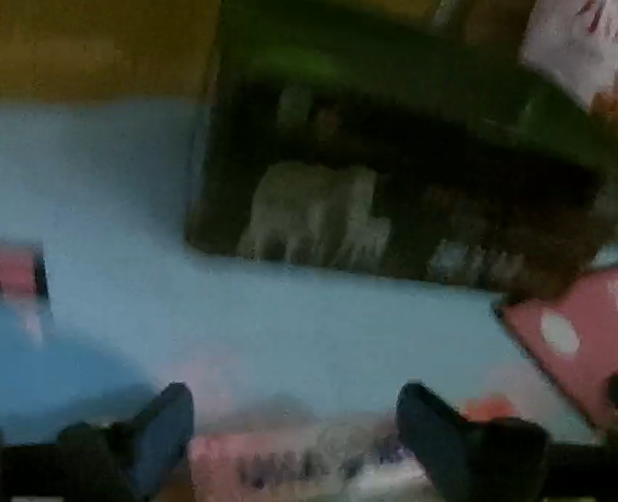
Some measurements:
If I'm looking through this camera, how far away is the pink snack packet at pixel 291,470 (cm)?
16.0 centimetres, roughly.
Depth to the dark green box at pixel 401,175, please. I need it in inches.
7.7 inches.
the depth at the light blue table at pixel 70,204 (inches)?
It's about 8.3 inches away.
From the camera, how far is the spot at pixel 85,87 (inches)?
It's about 10.6 inches away.
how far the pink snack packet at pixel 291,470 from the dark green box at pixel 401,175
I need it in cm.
Roughly 10.8 centimetres in a straight line.
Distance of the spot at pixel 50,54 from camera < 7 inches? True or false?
false
